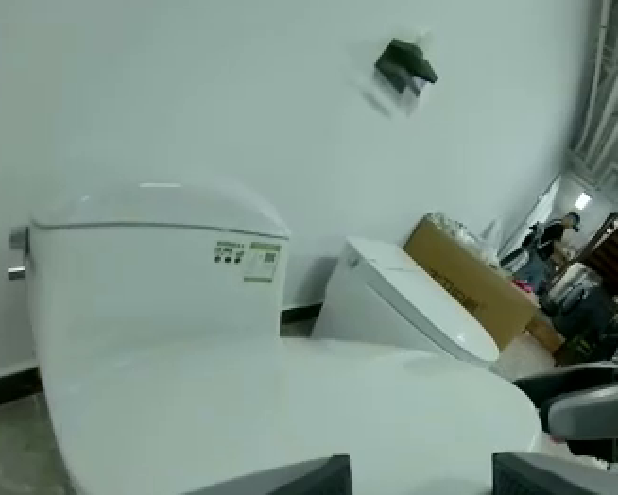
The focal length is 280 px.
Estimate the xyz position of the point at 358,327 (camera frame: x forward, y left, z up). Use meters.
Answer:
(1.002, -0.168, -0.288)

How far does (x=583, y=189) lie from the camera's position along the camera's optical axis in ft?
11.324

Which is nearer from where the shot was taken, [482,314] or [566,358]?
[482,314]

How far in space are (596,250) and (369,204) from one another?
15.663ft

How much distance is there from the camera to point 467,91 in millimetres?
1084

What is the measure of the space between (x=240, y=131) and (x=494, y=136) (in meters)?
1.499

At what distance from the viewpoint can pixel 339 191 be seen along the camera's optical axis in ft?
3.433

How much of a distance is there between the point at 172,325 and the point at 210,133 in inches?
16.91

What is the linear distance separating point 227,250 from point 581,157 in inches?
180.65

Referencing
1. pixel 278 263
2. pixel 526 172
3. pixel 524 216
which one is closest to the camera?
pixel 278 263

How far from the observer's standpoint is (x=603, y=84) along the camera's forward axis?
156.7 cm

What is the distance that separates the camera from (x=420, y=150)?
1169 mm

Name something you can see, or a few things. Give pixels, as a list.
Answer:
- tank [152, 267]

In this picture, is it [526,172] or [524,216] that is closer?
[526,172]

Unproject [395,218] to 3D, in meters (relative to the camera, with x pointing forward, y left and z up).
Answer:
(1.396, -0.418, 0.156)

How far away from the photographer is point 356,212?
1.178 metres

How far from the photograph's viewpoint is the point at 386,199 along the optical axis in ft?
4.083

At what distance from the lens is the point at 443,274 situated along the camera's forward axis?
1.427 metres
